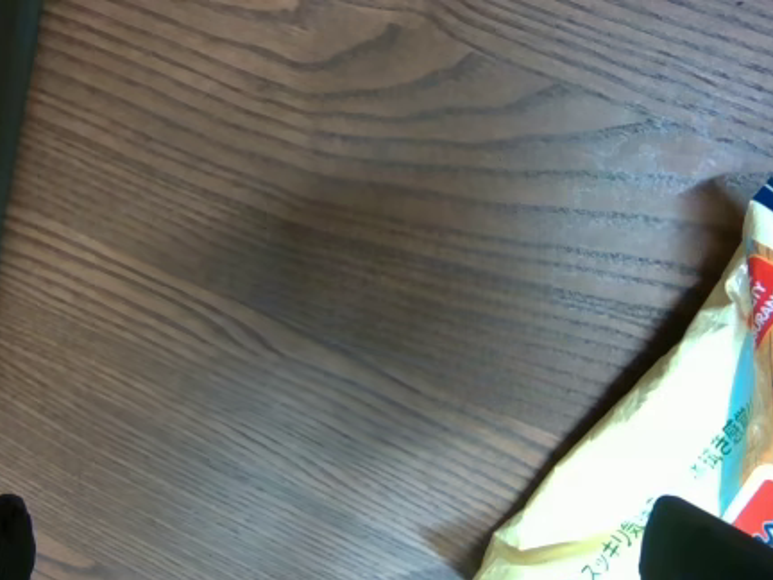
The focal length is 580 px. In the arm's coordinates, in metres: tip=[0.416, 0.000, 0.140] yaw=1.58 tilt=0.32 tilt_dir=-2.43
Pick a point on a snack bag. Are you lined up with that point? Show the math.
Snack bag: pixel (747, 430)
Where the gripper would land: (400, 332)
Offset right in the image ≈ 0.115 m
Offset up in the image ≈ -0.019 m
Image right, in the arm's axes = (cos(yaw), sin(yaw)) = (cos(1.58), sin(1.58)) = (-0.009, 1.000)
Image up, in the arm's axes = (-sin(yaw), cos(yaw)) = (-1.000, -0.009)
Move = offset right · image right + offset up · image up = 0.115 · (-0.009, 1.000) + (-0.019) · (-1.000, -0.009) = (0.018, 0.115) m
Target = tip + move = (0.416, 0.000) + (0.018, 0.115) = (0.434, 0.115) m
Length of the move = √(0.018² + 0.115²) = 0.116 m
Lined up (within 0.02 m)? 0.116 ≥ 0.02, so no
